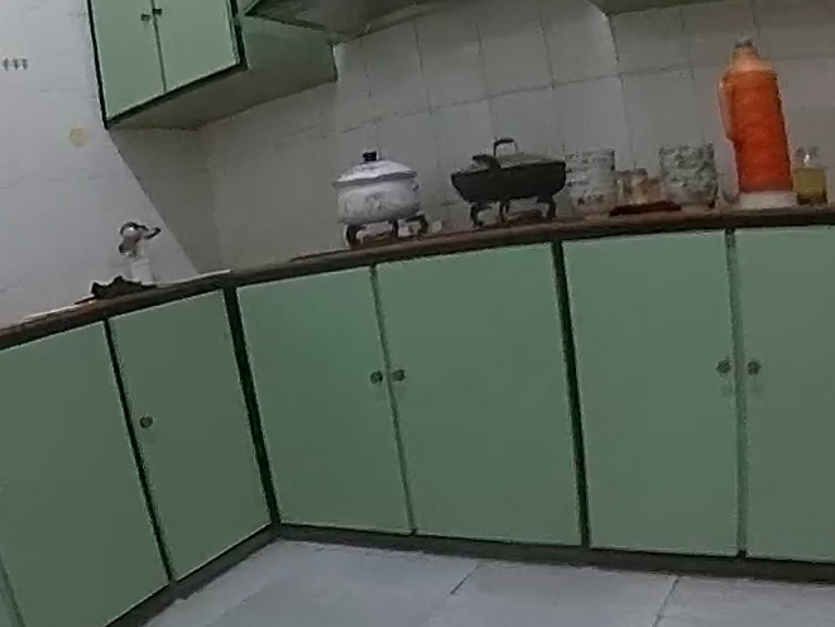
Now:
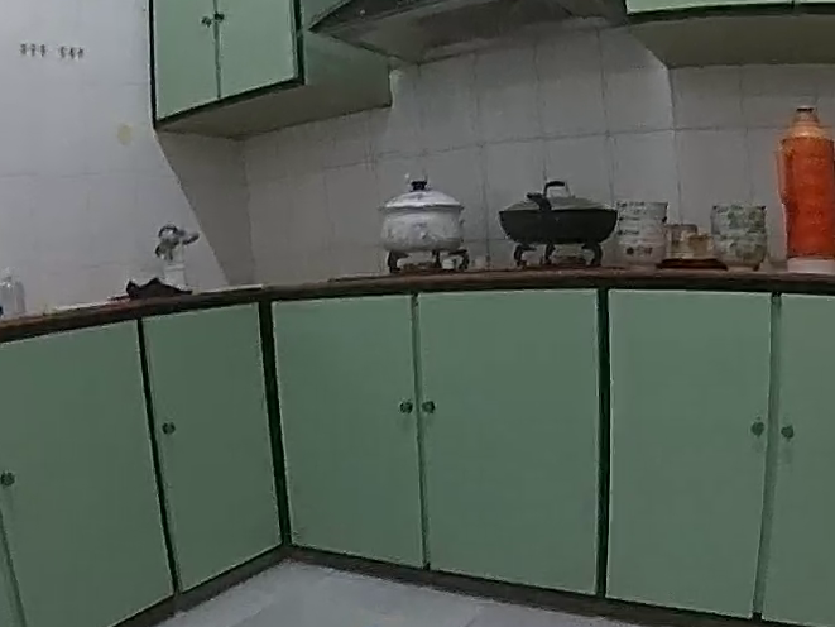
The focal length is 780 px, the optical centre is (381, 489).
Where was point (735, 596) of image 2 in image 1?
[719, 535]
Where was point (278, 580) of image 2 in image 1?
[271, 560]
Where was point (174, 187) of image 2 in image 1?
[132, 184]
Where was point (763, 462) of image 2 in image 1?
[733, 400]
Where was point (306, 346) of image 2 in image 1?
[273, 328]
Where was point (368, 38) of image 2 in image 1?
[305, 16]
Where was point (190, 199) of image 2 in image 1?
[149, 193]
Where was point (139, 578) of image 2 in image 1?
[132, 572]
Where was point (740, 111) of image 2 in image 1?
[684, 51]
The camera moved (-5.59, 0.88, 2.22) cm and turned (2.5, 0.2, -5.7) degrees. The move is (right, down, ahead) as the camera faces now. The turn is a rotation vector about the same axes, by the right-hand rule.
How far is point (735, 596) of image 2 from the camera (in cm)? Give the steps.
Same point in image 1: (719, 535)
Lens distortion: too large to triangulate
Depth by eye ≈ 154.6 cm
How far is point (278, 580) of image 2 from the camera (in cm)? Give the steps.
Same point in image 1: (271, 560)
Lens distortion: small
Without the rotation = (271, 560) rotated by (-2.5, -0.2, 5.7) degrees = (259, 583)
Parallax in x = 259 - 278 = -19 px
Pixels from centre = 259 - 381 = -122 px
Depth = (focal length × move right - pixels from centre × move ahead) / parallax = (780 × (-5.59) - (-122) × 2.22) / (-19) = (-4360.2 - (-270.84)) / (-19) = -4089.36 / (-19) = 215.2 cm
